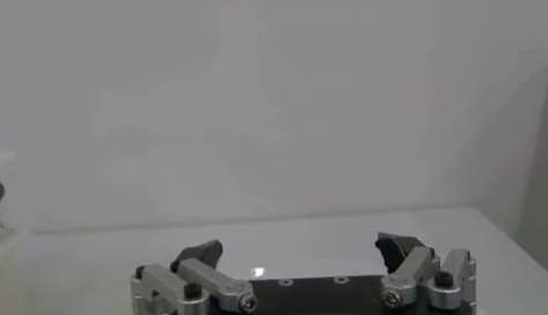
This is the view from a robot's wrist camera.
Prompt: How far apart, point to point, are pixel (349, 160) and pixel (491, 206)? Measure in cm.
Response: 22.9 cm

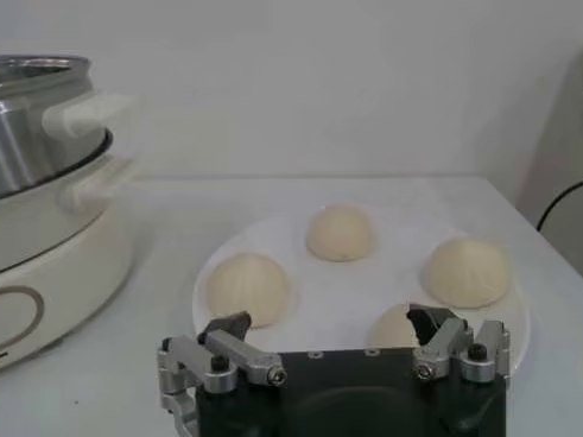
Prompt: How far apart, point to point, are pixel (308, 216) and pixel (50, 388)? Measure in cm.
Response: 33.9 cm

